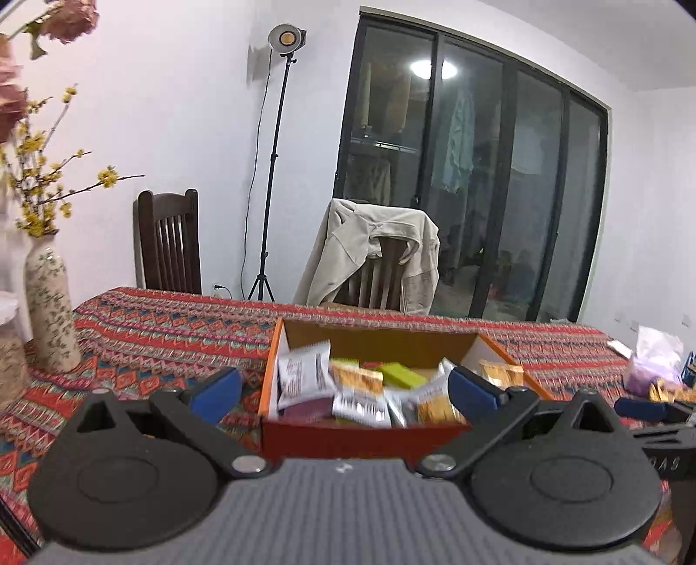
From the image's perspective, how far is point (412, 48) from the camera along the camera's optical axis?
1.768 meters

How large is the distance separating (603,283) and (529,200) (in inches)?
41.59

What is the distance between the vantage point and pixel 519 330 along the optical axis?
728 mm

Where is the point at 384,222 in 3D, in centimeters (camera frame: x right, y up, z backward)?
(16.2, 27.8, -133.1)

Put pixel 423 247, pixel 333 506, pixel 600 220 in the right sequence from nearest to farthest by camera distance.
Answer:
pixel 333 506, pixel 423 247, pixel 600 220

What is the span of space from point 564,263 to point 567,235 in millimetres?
244

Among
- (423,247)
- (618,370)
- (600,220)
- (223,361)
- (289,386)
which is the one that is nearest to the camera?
(289,386)

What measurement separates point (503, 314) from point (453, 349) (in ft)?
7.271

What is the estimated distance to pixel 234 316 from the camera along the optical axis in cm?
60.6

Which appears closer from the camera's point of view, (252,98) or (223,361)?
(223,361)

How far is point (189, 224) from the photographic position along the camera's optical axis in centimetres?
104.1

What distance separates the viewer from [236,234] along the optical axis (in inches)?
64.46

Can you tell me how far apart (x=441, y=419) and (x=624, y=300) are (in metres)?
2.860

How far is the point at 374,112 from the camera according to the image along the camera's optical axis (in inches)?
77.10

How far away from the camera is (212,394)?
0.104 m

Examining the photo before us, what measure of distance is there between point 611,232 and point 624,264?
306 mm

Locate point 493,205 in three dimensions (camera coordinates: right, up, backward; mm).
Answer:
(1045, 594, -2075)

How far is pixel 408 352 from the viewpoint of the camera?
49.5 cm

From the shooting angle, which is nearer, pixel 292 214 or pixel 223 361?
pixel 223 361

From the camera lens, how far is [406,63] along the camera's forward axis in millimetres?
1821

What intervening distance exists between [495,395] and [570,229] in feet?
9.496

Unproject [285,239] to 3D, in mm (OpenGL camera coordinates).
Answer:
(-346, 290, -1840)

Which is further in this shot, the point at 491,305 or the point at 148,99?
the point at 491,305
